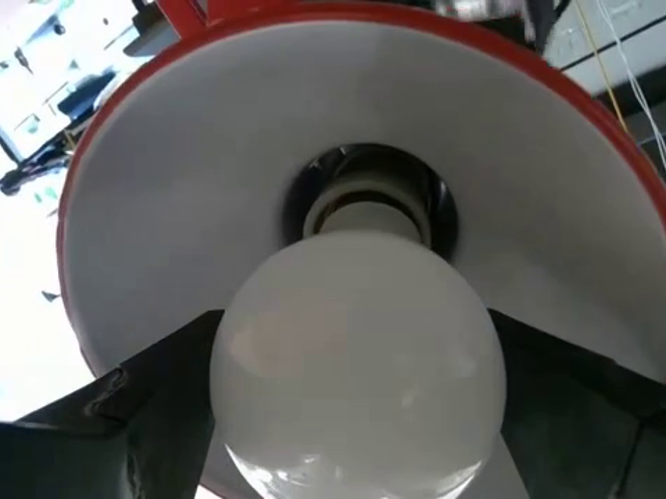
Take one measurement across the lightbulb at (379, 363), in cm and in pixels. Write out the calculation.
Real size ≈ 5.3 cm
Edge pixels: (211, 363), (504, 363)
Size in the image = 504 - 211 = 293 px
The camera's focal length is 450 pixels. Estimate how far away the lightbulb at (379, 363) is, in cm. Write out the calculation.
Depth = focal length * real size / size in the image = 450 * 5.3 / 293 = 8.1 cm
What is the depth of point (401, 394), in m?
0.075
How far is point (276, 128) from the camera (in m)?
0.106
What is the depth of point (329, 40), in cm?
8.6
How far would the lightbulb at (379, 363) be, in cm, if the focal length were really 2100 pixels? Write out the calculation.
Depth = focal length * real size / size in the image = 2100 * 5.3 / 293 = 38.0 cm
